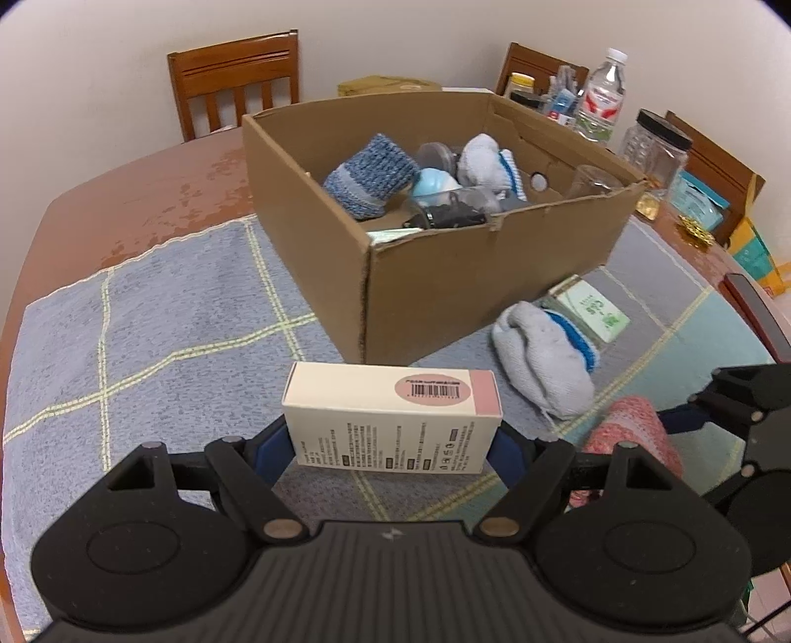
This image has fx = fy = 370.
Of the rolled blue knitted sock at (x=371, y=176) and the reddish wooden counter at (x=148, y=198), the one sitting further away is the reddish wooden counter.
Of the black lid at (x=664, y=129) and the pink barcode label at (x=433, y=390), the camera is closer to the pink barcode label.
From the viewpoint of this photo, the blue checked woven cloth at (x=148, y=346) is 0.22 meters away.
From the viewpoint of this photo, the open brown cardboard box at (x=439, y=277) is 0.18 meters away.
